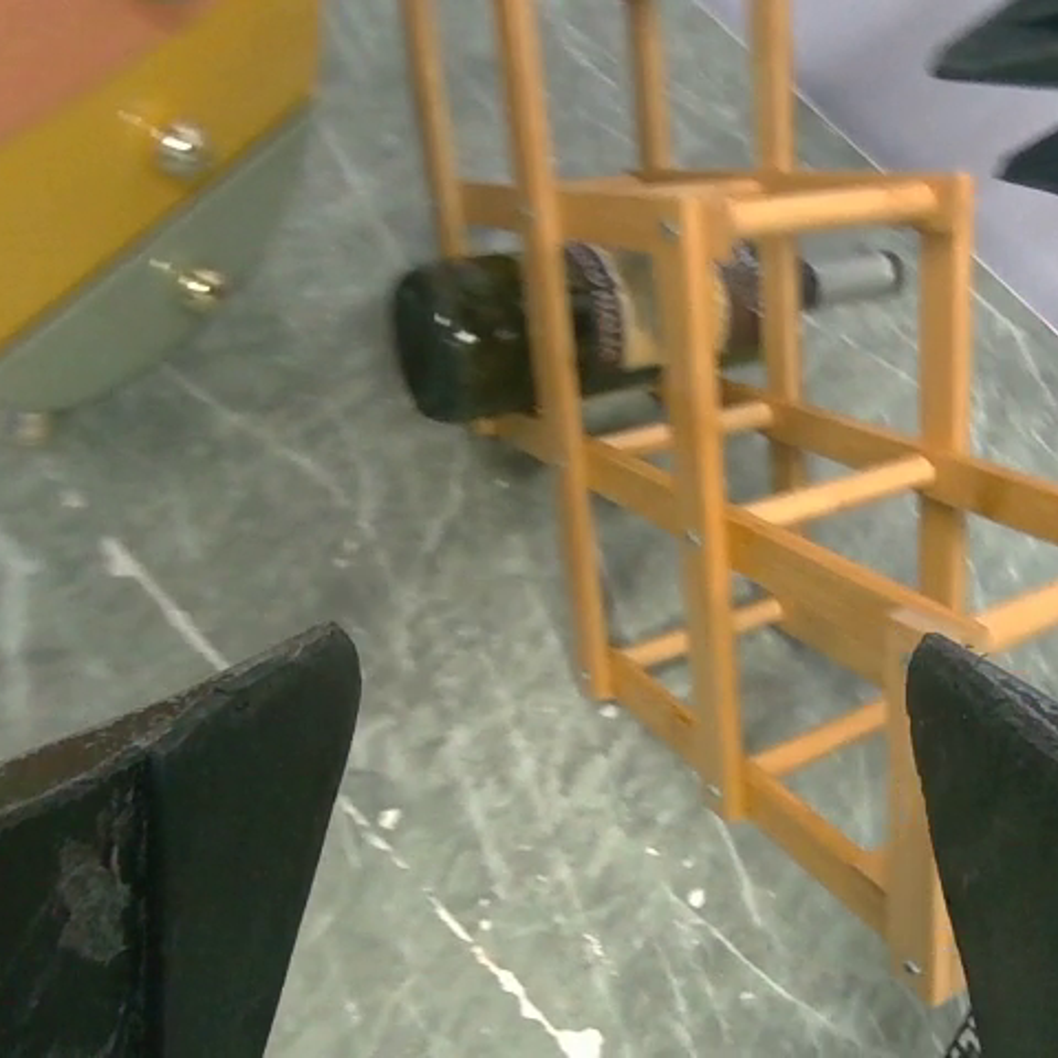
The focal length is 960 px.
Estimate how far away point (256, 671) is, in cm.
12.0
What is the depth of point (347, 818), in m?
0.40
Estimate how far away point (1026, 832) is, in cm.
10.0
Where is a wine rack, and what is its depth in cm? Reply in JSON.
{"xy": [660, 210], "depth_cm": 29.6}
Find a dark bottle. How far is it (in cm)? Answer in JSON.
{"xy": [459, 309], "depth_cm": 40.8}
